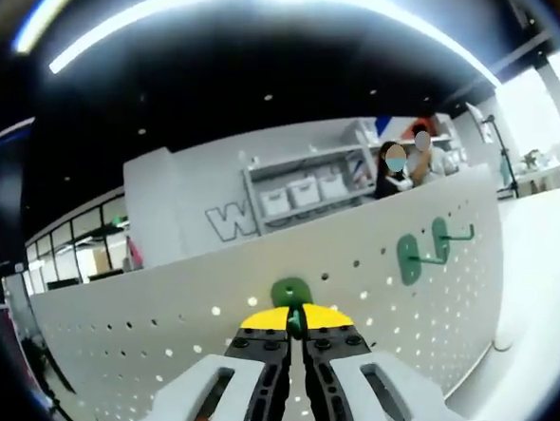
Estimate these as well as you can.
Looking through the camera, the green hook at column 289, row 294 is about 0.12 metres away.
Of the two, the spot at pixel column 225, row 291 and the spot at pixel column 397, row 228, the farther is the spot at pixel column 397, row 228.
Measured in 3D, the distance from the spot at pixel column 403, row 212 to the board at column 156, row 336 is 0.22 metres.
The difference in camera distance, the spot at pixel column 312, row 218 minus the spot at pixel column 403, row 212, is 2.57 metres.
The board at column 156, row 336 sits 0.10 metres from the camera.
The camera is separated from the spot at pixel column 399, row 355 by 0.13 metres.
